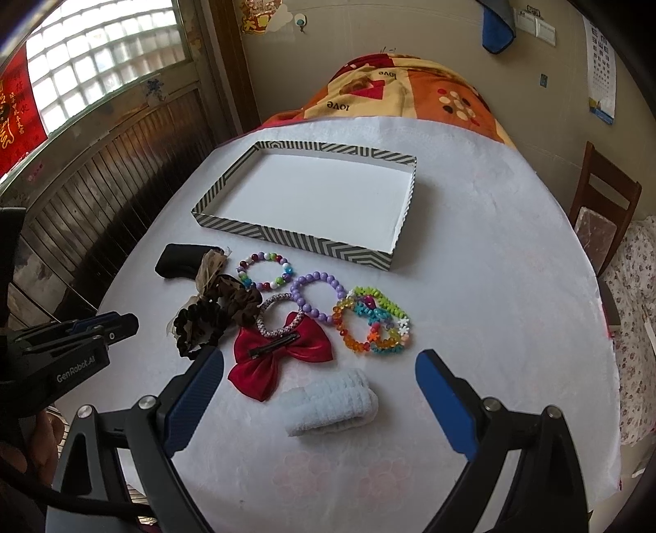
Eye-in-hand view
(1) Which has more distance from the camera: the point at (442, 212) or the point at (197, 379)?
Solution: point at (442, 212)
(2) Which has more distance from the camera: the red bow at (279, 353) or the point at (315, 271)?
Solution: point at (315, 271)
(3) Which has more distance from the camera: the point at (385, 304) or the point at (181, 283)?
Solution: point at (181, 283)
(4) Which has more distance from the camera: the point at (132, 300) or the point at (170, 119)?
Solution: point at (170, 119)
